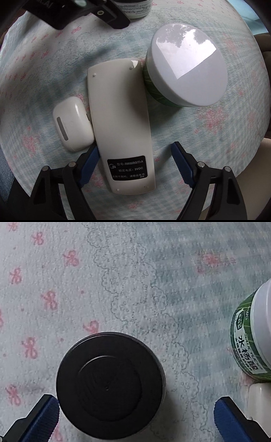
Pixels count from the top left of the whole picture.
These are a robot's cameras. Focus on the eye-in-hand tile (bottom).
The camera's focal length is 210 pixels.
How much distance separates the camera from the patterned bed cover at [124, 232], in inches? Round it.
6
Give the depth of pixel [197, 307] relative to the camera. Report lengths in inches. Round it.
5
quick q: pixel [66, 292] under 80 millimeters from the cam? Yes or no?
no
